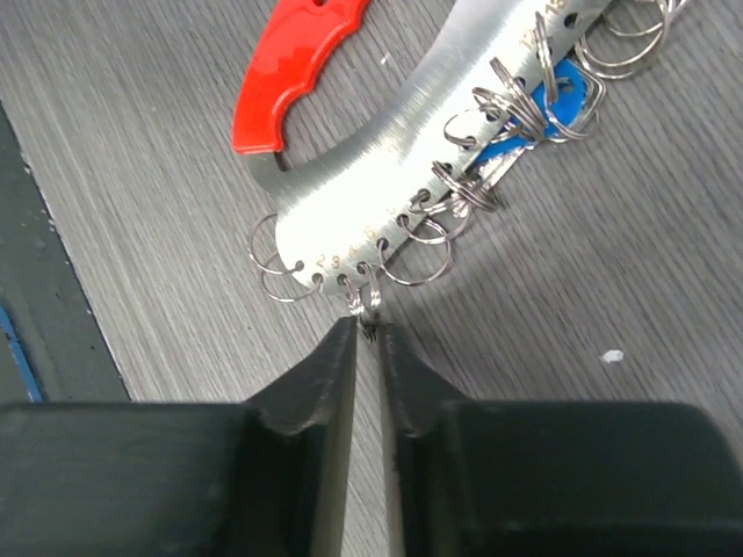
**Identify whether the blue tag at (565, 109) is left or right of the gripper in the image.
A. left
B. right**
B.

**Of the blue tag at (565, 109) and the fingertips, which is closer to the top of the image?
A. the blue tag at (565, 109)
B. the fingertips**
A.

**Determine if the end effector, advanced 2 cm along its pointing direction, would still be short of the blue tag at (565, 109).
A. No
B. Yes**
B.

